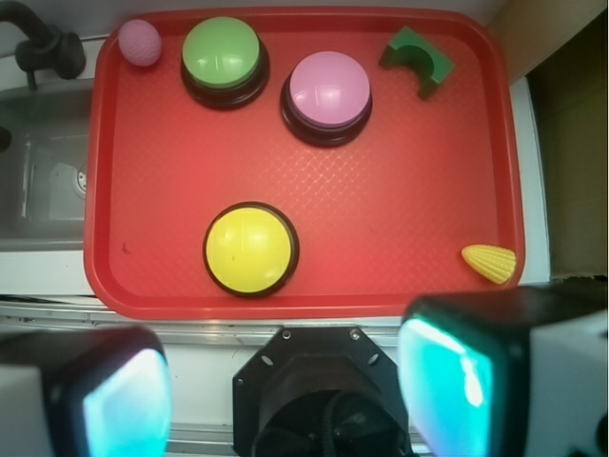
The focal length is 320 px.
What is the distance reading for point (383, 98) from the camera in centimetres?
31.1

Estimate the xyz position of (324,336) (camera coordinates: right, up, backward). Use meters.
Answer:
(0.030, -0.089, -0.270)

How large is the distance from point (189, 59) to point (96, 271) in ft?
0.709

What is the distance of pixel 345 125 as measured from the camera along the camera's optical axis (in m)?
0.282

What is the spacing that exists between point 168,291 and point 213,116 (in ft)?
0.581

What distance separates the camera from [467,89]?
31.4cm

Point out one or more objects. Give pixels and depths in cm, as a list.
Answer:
- corn cob [489, 264]: 27.9 cm

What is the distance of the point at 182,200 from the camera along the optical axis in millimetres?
303

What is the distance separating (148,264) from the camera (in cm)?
29.9

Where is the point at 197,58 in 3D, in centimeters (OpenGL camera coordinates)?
(-8.5, 16.1, -28.1)

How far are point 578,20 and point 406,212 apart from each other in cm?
21.1

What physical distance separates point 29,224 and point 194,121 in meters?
0.205

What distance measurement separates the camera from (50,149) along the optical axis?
31.4 centimetres

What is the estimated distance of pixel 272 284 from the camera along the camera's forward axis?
27.0 cm

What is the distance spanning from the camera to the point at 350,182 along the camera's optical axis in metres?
0.305
